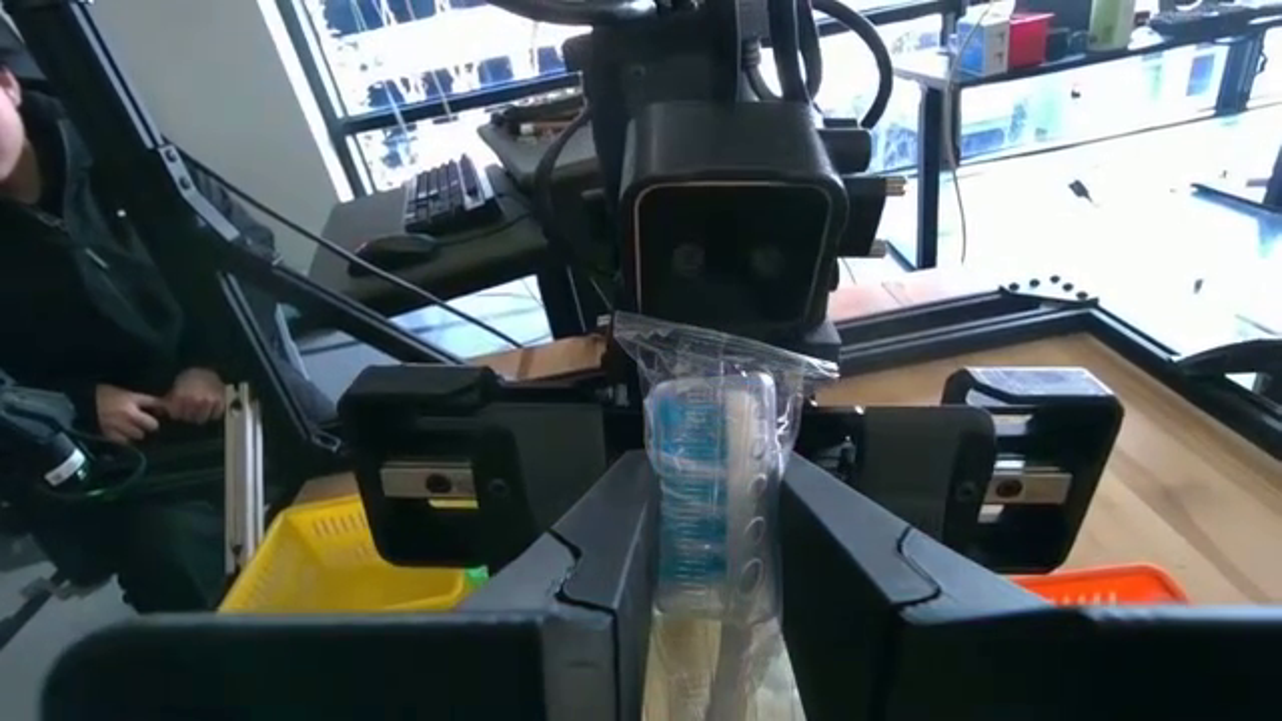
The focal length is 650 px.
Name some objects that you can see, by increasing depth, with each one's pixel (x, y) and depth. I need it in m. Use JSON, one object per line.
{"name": "black computer mouse", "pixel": [393, 251], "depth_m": 0.864}
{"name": "black keyboard", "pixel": [457, 195], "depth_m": 1.025}
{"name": "red box", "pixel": [1028, 33], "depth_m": 1.875}

